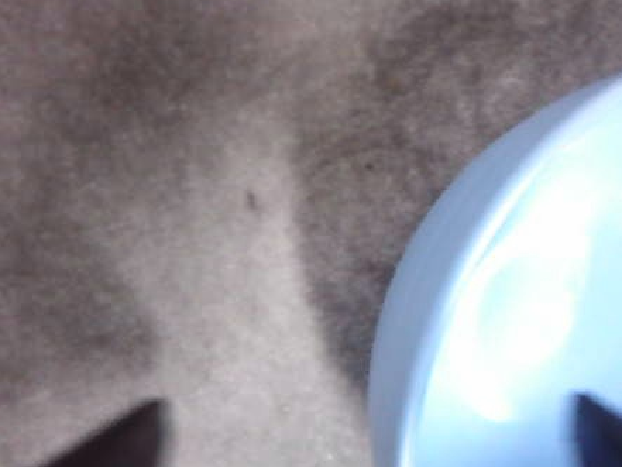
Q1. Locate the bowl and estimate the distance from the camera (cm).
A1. (614, 316), 16.9 cm

